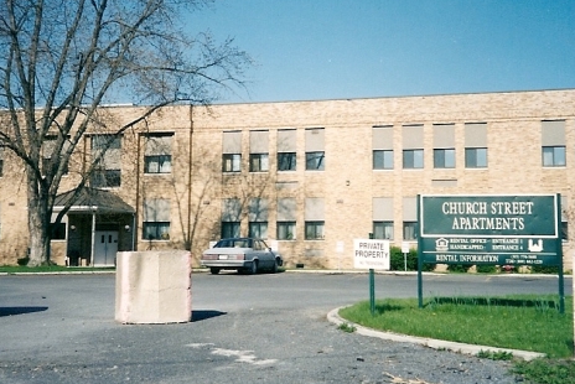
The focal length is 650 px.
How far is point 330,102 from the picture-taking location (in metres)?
38.0

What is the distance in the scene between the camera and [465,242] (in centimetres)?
1226

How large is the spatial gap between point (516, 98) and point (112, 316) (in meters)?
29.6

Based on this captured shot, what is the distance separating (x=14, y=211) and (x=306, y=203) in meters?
17.7

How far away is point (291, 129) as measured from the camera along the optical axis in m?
38.6

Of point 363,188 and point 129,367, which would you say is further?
point 363,188

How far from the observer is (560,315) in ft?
35.6

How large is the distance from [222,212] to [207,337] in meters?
30.0

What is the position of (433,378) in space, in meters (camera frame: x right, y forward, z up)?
(1.47, 6.62, -1.88)

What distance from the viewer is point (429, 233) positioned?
40.9ft

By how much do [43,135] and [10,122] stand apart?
5.35ft

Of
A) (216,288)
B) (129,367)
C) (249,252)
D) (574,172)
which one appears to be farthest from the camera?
(574,172)

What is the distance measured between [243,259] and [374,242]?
15698mm

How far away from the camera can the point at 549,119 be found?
3522 cm

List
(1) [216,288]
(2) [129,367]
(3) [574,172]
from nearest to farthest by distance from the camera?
(2) [129,367]
(1) [216,288]
(3) [574,172]

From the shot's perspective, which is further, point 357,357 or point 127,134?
point 127,134

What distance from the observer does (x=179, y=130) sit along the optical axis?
131 feet

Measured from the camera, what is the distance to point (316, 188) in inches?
1493

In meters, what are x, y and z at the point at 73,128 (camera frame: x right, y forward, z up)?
(-12.40, 37.92, 3.71)

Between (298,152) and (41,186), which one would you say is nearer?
(41,186)

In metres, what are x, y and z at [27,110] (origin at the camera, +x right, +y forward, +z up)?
(-11.26, 28.34, 3.52)

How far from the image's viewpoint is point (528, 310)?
11.6 metres

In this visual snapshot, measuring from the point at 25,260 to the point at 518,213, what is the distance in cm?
3110
